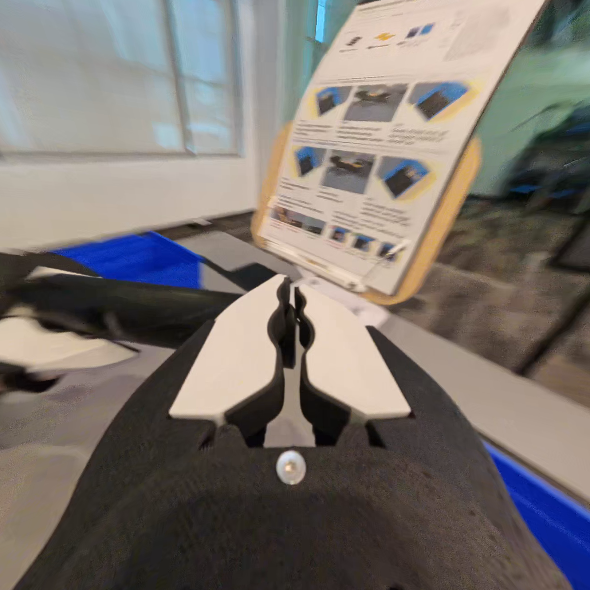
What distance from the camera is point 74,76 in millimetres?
1979

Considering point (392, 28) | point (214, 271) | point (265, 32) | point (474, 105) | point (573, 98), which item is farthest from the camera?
point (573, 98)

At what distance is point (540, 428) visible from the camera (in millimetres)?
345

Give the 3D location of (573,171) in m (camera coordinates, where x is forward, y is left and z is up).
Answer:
(4.154, -4.675, 2.076)

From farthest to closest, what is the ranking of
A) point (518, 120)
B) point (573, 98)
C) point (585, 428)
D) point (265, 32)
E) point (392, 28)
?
point (518, 120) > point (573, 98) > point (265, 32) > point (392, 28) > point (585, 428)

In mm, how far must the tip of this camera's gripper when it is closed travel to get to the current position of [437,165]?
289

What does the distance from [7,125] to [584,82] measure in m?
7.220

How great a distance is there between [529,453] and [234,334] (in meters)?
0.436

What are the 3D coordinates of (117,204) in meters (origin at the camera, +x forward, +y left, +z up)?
(2.454, 1.757, 0.900)

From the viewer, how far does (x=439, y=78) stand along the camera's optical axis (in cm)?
31.6

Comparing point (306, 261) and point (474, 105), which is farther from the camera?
point (306, 261)

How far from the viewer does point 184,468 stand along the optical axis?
0.164ft

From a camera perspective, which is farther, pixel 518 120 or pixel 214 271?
pixel 518 120

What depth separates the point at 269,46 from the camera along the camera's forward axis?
2.766 metres

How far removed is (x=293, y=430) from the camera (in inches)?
12.67

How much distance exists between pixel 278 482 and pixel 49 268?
240 mm

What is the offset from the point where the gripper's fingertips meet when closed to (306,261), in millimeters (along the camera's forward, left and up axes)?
(281, -21, 51)

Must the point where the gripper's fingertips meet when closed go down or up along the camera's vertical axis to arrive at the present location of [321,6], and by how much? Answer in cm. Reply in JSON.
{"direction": "up", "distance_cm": 353.8}

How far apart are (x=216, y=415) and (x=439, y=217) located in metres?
0.345

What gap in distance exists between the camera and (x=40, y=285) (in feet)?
0.531

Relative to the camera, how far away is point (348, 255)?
38.9 centimetres

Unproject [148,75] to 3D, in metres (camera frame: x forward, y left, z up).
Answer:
(2.290, 1.355, 2.031)

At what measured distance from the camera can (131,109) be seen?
90.65 inches

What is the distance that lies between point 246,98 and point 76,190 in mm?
2100

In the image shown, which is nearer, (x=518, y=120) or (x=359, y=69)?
(x=359, y=69)

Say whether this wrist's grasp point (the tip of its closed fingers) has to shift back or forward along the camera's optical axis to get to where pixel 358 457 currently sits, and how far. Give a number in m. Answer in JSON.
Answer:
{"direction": "back", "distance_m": 0.093}

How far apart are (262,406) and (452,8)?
0.539m
